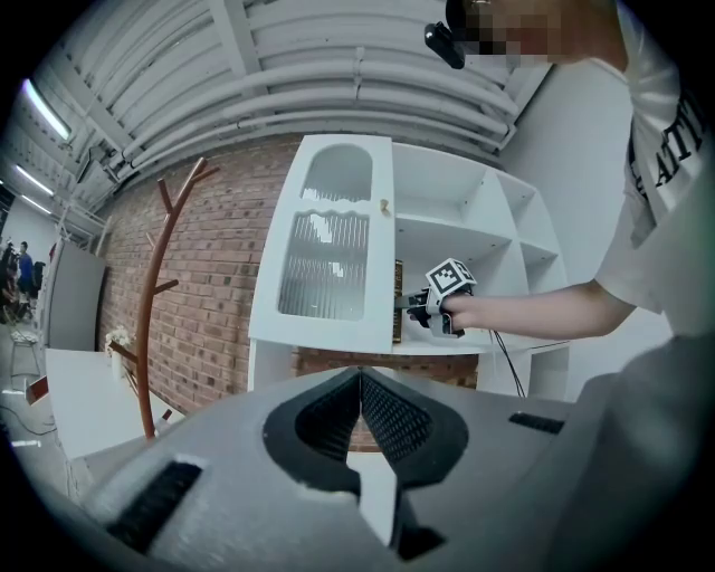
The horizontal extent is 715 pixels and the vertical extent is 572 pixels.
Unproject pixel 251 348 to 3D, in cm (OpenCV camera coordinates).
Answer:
(-23.1, 13.7, 32.0)

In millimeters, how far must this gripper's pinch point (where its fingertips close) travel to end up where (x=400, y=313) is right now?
338

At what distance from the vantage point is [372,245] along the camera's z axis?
1.176 ft

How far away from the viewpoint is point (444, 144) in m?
0.94

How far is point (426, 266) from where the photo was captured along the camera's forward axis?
0.61 metres

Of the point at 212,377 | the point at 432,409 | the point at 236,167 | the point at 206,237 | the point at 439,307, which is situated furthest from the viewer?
the point at 236,167

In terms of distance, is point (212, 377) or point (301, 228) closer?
point (301, 228)

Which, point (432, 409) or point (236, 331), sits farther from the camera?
point (236, 331)

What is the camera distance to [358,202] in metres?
0.38

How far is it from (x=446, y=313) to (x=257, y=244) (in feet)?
2.61

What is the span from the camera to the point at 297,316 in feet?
1.07

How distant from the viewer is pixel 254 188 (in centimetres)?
78.8

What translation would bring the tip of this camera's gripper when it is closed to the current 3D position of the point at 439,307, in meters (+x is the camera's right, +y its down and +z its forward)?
(0.164, -0.006, 0.223)

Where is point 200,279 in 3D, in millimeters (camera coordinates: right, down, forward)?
(-786, -28, 662)

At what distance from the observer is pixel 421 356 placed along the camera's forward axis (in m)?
0.61

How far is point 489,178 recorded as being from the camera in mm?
479

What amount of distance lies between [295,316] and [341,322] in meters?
0.09

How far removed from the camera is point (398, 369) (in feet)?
1.98

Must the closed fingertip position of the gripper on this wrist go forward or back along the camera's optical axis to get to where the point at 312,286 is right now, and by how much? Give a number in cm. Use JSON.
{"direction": "forward", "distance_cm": 23.6}

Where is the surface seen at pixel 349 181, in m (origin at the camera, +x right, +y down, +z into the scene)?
(-0.023, -0.278, 0.408)

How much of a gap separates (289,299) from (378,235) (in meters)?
0.24

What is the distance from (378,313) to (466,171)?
649 mm

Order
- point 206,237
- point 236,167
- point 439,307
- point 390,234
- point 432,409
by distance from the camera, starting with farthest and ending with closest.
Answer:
point 236,167, point 206,237, point 390,234, point 439,307, point 432,409

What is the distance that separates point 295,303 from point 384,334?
192mm

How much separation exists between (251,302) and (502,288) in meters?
0.93

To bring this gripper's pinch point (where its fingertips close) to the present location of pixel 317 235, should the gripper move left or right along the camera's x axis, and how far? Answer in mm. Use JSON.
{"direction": "left", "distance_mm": 100}

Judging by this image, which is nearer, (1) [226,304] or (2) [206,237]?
(1) [226,304]
